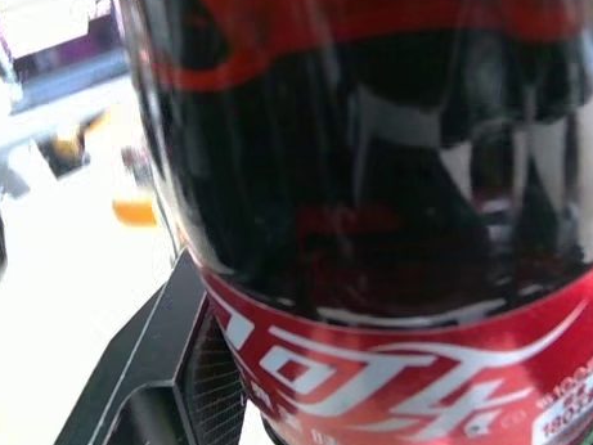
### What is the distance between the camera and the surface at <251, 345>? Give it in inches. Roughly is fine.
2

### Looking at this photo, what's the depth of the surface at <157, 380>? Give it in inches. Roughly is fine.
2

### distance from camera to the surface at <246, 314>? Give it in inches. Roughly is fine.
2

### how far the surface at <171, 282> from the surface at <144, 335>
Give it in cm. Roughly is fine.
1

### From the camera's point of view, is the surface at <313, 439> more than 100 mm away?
No

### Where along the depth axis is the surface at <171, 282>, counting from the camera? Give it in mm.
71

